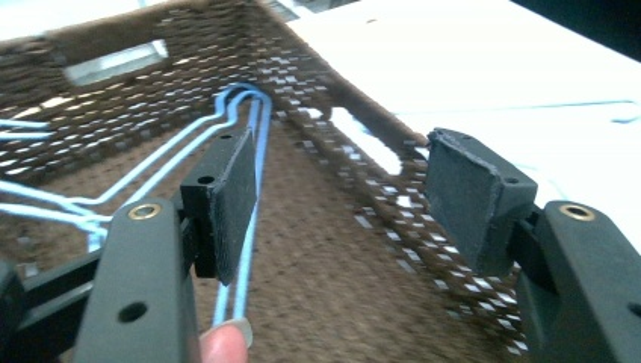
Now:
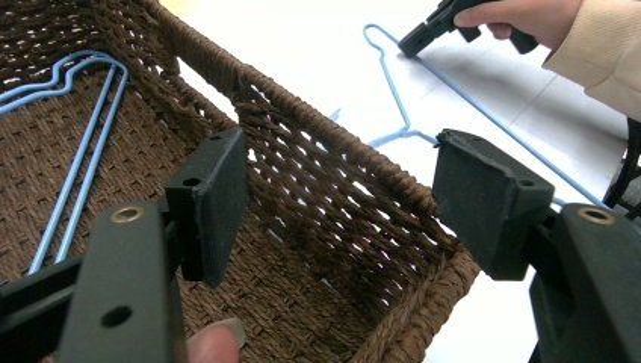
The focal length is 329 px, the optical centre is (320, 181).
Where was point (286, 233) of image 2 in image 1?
[418, 266]
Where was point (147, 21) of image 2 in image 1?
[317, 76]
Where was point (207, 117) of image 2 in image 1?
[361, 161]
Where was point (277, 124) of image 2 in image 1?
hidden
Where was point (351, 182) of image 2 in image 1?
hidden
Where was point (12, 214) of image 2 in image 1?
hidden
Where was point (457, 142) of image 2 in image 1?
on the gripper
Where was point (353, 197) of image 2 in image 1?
hidden
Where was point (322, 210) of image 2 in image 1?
hidden
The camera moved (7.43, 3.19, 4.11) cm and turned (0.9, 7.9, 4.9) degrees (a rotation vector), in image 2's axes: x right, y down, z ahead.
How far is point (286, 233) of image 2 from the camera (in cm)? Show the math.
In image 1: (418, 266)
Lens distortion: small
Without the rotation = (418, 266) rotated by (-0.9, -7.9, -4.9) degrees = (377, 262)
Disparity in x = 377 - 286 = 91 px
Pixels from centre = 377 - 320 = 57 px
Depth = (focal length × move right - pixels from centre × move ahead) / disparity = (329 × 7.43 - 57 × 4.11) / 91 = (2444.47 - 234.27) / 91 = 2210.2 / 91 = 24.3 cm
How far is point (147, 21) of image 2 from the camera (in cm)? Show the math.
In image 1: (317, 76)
Lens distortion: small
Without the rotation = (317, 76) rotated by (-0.9, -7.9, -4.9) degrees = (263, 83)
Disparity in x = 263 - 147 = 116 px
Pixels from centre = 263 - 320 = -57 px
Depth = (focal length × move right - pixels from centre × move ahead) / disparity = (329 × 7.43 - (-57) × 4.11) / 116 = (2444.47 - (-234.27)) / 116 = 2678.74 / 116 = 23.1 cm
